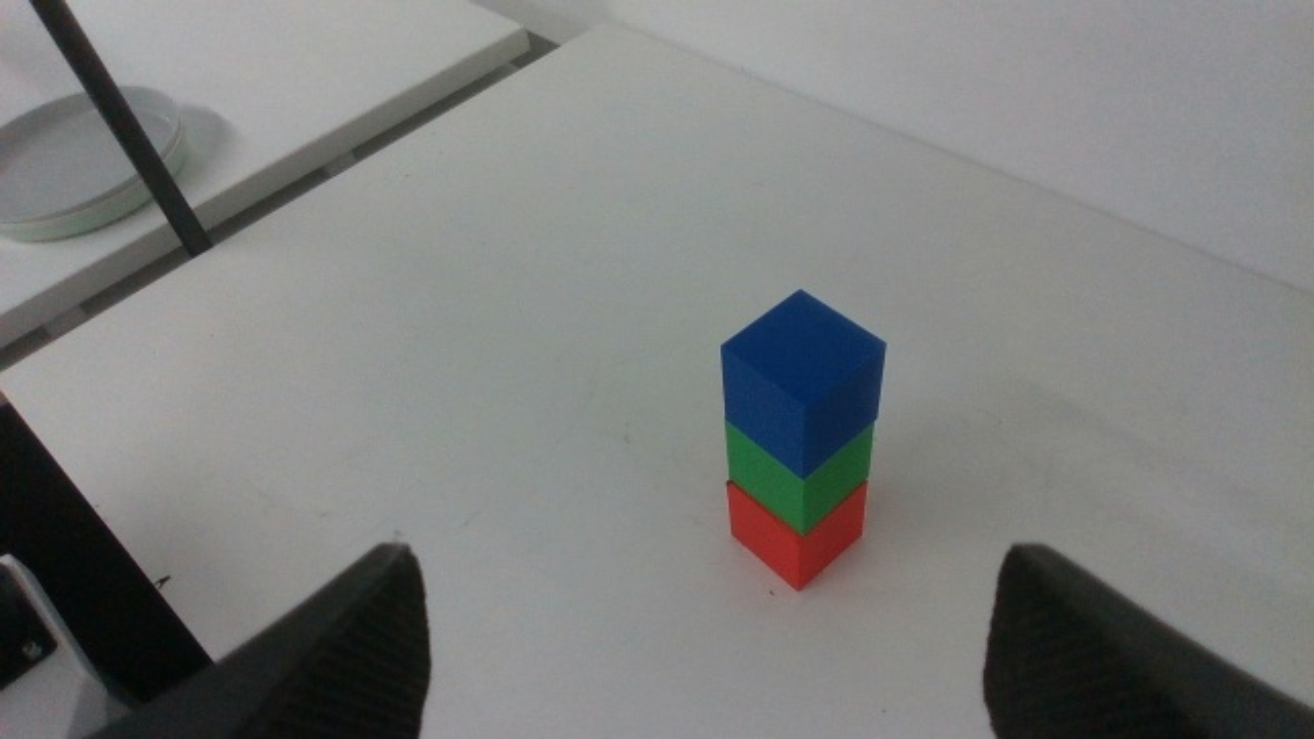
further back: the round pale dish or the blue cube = the round pale dish
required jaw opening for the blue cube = 7.1 centimetres
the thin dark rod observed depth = 63.8 centimetres
